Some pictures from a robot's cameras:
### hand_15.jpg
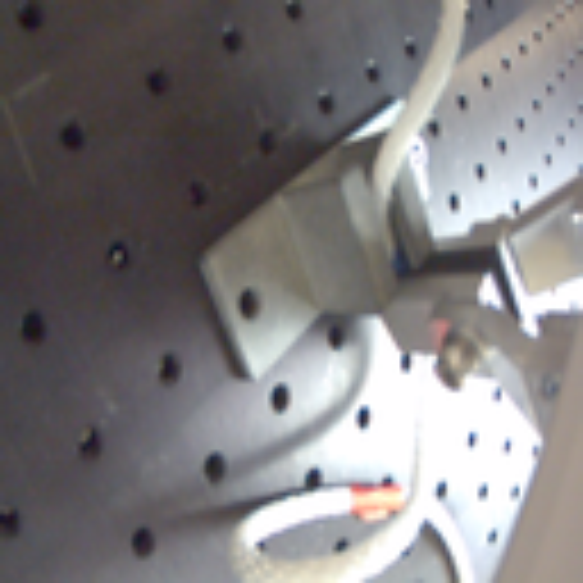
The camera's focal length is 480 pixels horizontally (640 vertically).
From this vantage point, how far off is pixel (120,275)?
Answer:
4 inches
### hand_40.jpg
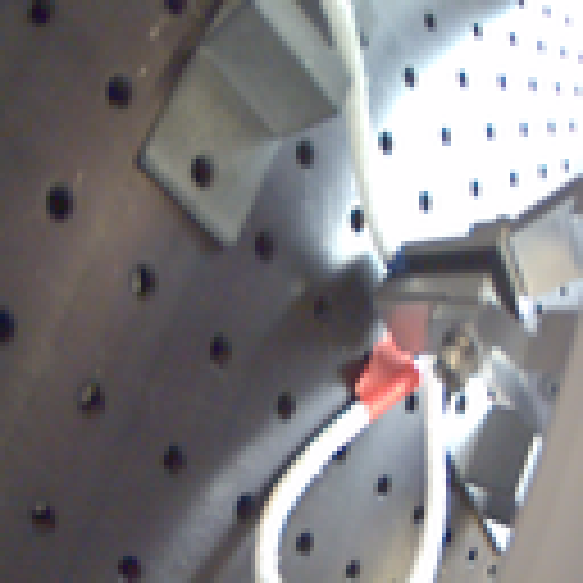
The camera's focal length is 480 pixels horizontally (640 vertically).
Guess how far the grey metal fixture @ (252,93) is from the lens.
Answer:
5 inches
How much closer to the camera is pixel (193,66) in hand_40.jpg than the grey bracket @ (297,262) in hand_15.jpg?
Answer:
1 inch
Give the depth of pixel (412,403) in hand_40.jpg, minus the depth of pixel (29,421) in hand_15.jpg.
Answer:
3 inches
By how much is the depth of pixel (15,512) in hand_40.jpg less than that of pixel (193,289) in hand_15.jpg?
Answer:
1 inch
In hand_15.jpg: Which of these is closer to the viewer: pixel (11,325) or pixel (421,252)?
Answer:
pixel (11,325)
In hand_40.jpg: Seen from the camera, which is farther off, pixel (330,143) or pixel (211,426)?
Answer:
pixel (330,143)
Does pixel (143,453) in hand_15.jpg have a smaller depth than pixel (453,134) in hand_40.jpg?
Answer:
yes
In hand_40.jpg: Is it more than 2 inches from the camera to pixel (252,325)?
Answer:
yes
